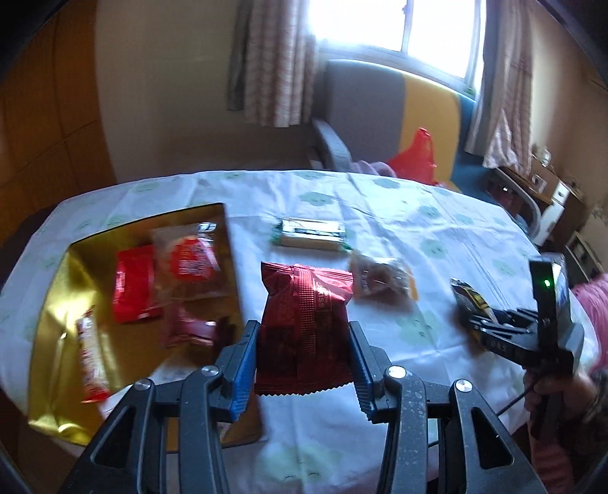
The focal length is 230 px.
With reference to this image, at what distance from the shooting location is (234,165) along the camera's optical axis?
132.6cm

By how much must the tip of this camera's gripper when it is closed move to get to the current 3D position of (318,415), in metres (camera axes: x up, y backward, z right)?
(-0.096, -0.041, 0.014)

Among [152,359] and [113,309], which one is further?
[113,309]

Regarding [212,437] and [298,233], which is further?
[298,233]

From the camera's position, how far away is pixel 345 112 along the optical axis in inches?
35.44

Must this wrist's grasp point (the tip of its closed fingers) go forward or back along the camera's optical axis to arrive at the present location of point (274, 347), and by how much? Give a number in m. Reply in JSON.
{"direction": "back", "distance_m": 0.031}

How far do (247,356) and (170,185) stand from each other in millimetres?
475

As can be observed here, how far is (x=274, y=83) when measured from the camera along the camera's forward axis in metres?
0.788

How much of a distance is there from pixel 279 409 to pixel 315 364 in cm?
11.4

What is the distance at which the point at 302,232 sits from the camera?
0.321m

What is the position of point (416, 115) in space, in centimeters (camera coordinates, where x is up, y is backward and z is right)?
(75.3, -89.2, 57.4)

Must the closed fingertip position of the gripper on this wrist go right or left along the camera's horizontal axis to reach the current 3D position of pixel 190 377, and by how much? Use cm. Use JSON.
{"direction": "left", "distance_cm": 3.8}

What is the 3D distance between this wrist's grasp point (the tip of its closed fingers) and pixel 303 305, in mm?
29

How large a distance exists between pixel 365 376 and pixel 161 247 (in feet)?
0.838

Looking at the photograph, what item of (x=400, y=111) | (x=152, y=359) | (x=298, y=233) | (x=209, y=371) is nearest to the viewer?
(x=209, y=371)

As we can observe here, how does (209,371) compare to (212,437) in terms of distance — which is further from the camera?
(209,371)

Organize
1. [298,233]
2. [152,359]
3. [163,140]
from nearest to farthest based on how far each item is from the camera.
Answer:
1. [152,359]
2. [298,233]
3. [163,140]

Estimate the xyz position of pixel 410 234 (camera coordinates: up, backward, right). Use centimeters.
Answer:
(5.2, -37.1, 18.8)

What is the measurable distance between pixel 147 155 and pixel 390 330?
1.683 meters

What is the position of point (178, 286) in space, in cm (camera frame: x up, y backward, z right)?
(-2.2, -21.4, -12.6)

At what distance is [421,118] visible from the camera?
35.45 inches

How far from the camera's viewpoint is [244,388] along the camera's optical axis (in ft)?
0.248

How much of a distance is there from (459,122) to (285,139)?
102.6 cm

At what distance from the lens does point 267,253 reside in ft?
1.010

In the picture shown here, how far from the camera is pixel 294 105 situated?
0.902 meters

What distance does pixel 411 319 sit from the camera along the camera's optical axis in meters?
0.253
